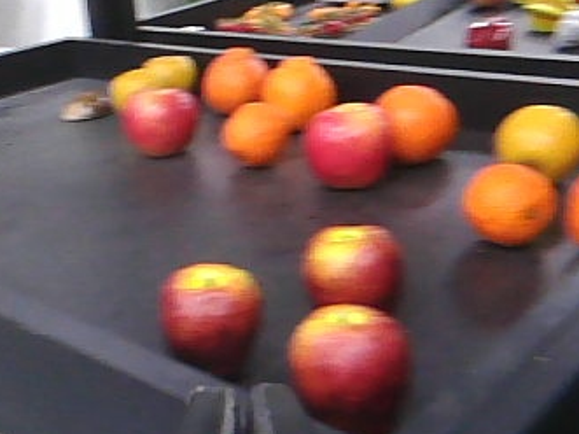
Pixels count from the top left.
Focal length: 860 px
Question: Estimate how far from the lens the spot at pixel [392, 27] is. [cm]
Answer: That's 161.5 cm.

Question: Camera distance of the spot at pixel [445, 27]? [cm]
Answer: Roughly 169.2 cm.

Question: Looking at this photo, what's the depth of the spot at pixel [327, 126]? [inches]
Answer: Somewhere near 36.0 in.

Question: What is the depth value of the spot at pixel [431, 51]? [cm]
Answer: That's 124.3 cm.

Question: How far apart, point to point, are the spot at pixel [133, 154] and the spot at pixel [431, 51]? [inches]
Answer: It comes to 17.6 in.

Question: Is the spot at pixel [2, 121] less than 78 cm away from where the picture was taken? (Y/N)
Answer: N

